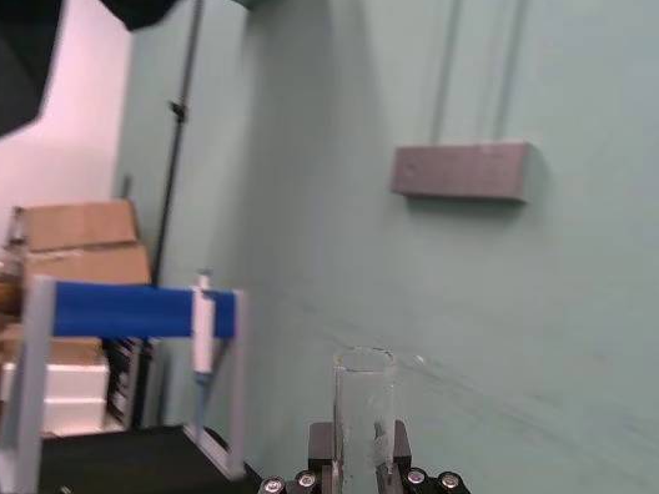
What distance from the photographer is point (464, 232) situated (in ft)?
2.745

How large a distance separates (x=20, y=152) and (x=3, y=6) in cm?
149.1

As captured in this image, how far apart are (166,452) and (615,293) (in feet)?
2.304

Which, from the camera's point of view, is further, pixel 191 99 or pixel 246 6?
pixel 191 99

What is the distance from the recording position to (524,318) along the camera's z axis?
0.735m

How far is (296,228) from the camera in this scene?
122.5cm

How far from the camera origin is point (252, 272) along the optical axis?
1.367 m

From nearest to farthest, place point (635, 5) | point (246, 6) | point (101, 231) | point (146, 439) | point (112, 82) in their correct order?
point (635, 5) < point (146, 439) < point (246, 6) < point (101, 231) < point (112, 82)

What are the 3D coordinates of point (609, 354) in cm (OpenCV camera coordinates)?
(36.8, 14.2, 63.7)

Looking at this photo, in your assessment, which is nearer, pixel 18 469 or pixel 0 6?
pixel 18 469

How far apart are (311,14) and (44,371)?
1.068m

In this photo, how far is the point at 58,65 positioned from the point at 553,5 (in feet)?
7.939

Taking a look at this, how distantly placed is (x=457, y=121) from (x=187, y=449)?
724 millimetres

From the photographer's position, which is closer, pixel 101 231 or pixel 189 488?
pixel 189 488

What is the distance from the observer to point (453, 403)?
814mm

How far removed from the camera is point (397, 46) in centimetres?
101.8

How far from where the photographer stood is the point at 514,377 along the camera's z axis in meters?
0.736

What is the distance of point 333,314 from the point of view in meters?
1.080

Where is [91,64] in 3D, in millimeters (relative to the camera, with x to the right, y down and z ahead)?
(-1211, -932, 2514)

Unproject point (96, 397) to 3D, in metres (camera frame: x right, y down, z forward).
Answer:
(-0.807, 0.522, 1.674)

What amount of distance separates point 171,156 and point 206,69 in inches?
28.69

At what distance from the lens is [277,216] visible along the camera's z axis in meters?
1.299

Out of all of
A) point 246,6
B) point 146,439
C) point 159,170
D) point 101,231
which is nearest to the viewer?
point 146,439
